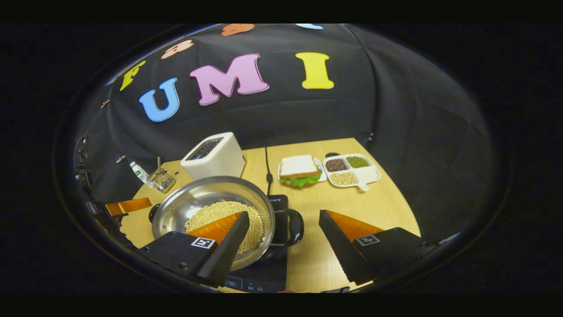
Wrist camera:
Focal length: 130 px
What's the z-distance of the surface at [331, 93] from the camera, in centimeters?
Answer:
~51.4 centimeters
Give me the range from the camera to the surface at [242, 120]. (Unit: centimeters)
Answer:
~60.9 centimeters
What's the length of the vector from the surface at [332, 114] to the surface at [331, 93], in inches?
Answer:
~5.2 inches
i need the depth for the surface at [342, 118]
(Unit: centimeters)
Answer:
~60.9 centimeters
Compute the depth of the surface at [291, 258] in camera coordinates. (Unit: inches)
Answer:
~7.6 inches
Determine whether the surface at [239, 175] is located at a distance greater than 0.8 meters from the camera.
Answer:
Nope
